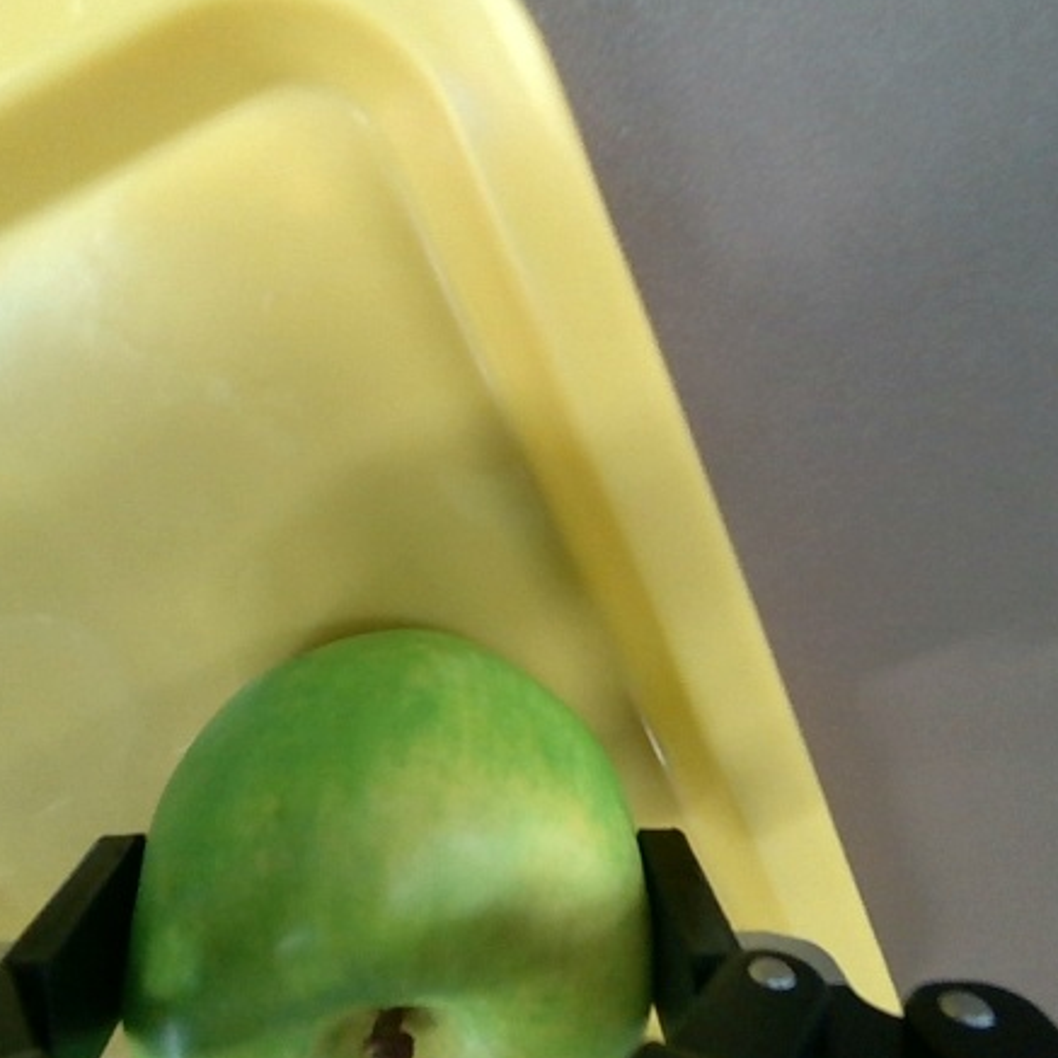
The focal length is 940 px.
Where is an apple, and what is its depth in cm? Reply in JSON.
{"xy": [386, 875], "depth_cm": 11.9}
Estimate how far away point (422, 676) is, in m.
0.141
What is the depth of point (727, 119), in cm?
13.8
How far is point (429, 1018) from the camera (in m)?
0.126
